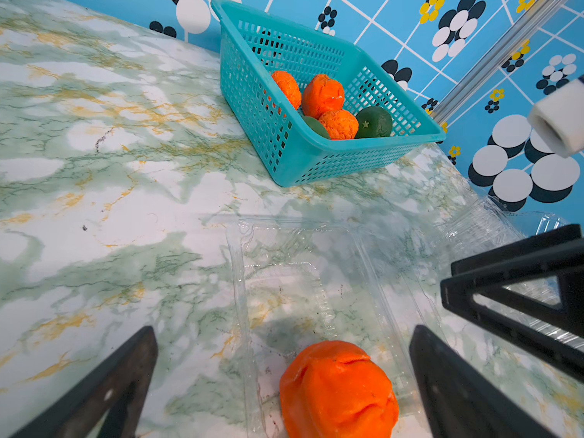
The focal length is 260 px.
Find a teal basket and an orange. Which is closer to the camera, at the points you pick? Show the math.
Teal basket: at (267, 44), depth ≈ 41.0 cm
Orange: at (336, 395), depth ≈ 15.3 cm
Depths: 15.3 < 41.0
Answer: orange
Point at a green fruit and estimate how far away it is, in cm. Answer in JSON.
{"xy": [375, 119], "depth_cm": 46.0}
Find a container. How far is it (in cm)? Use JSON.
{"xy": [311, 297], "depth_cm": 25.6}
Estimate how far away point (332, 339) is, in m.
0.239
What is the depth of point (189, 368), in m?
0.180
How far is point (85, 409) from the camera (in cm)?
6.3
